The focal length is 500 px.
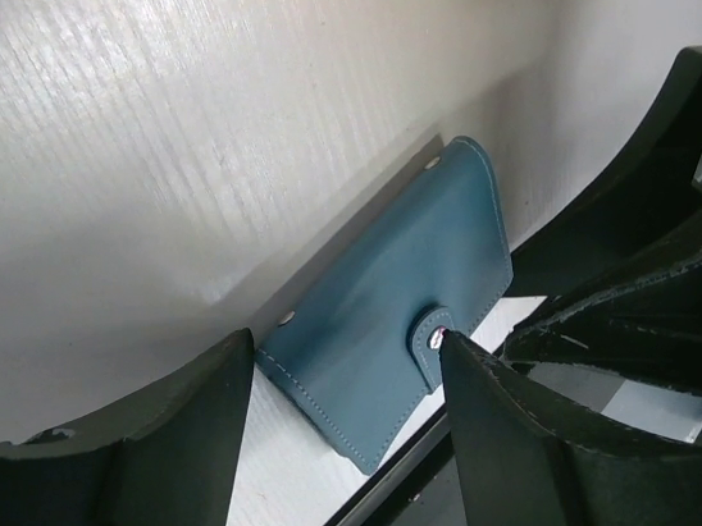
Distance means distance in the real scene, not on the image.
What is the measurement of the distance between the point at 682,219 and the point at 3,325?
229 mm

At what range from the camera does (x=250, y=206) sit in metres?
0.139

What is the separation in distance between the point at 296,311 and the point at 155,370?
43mm

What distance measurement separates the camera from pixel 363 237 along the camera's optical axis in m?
0.163

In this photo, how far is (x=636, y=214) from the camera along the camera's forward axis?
0.204 metres

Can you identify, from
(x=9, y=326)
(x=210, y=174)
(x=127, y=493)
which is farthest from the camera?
(x=210, y=174)

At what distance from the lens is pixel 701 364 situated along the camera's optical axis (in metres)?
0.179

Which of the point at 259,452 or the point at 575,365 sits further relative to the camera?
the point at 575,365

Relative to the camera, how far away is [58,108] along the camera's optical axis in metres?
0.102

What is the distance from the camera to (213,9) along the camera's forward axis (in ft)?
0.385

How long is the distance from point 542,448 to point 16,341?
0.353 ft

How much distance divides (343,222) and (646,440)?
0.359 feet

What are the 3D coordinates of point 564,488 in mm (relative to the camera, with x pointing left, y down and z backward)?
(-27, 28, -62)

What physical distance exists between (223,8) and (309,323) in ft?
0.275

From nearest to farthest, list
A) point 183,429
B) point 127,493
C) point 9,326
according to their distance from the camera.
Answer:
point 127,493 → point 183,429 → point 9,326

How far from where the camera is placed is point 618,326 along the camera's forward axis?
7.01 inches

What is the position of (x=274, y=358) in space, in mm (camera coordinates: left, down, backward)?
(22, 28, -145)

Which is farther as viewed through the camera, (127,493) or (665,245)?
(665,245)

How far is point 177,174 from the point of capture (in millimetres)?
123

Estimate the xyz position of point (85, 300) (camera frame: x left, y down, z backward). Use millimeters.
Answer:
(62, 9, -116)

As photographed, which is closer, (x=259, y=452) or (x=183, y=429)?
(x=183, y=429)

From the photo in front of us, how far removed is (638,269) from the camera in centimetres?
17.0

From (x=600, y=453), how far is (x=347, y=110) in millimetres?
119
